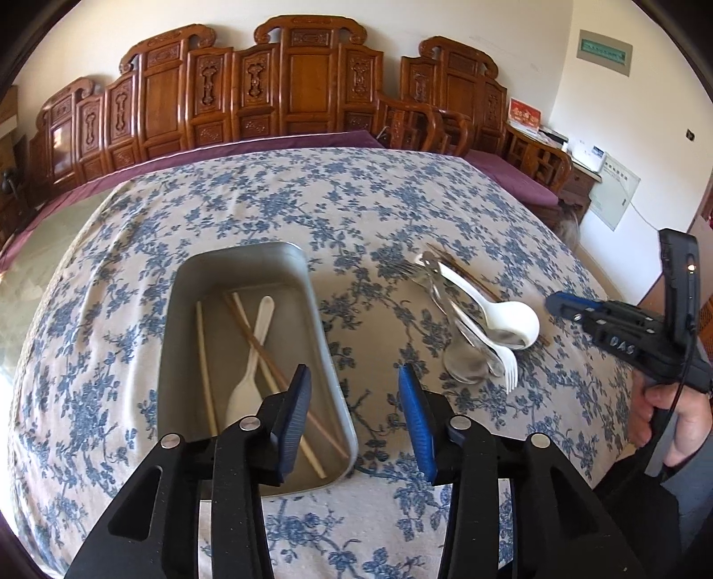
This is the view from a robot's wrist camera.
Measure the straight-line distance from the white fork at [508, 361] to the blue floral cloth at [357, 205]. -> 0.317 metres.
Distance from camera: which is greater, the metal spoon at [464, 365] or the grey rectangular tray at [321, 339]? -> The metal spoon.
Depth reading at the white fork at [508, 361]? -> 0.233 metres.
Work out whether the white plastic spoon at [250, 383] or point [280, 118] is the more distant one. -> Point [280, 118].
